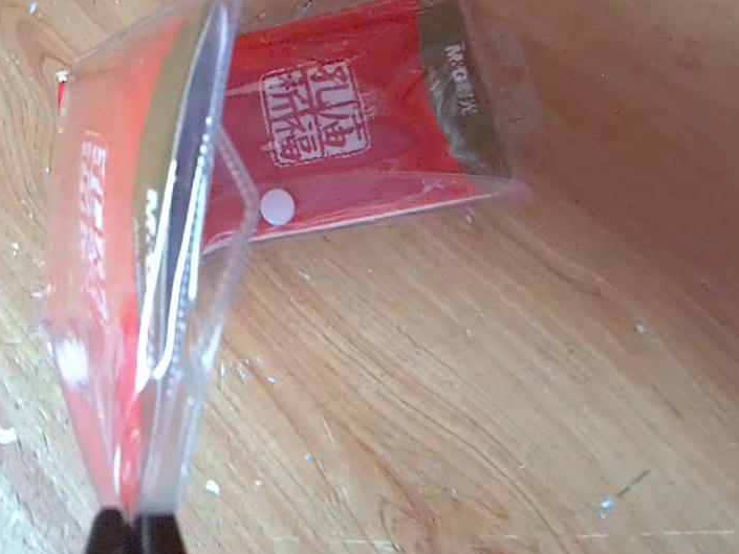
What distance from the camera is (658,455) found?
0.182 metres

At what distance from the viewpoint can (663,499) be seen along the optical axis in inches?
7.13

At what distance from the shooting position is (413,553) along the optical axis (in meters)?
0.180

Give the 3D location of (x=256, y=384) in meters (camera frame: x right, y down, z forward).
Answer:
(-0.030, 0.026, 0.188)

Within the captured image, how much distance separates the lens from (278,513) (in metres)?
0.185

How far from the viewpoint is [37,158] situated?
8.26 inches

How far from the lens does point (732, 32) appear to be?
21.9 cm

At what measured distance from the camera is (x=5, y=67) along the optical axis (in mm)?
216

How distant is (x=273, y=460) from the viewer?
0.610 ft

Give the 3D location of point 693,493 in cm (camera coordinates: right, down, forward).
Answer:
(6.1, 3.9, 18.2)

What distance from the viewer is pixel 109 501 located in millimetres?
95

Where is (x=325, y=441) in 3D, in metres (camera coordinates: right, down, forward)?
(-0.012, 0.036, 0.184)
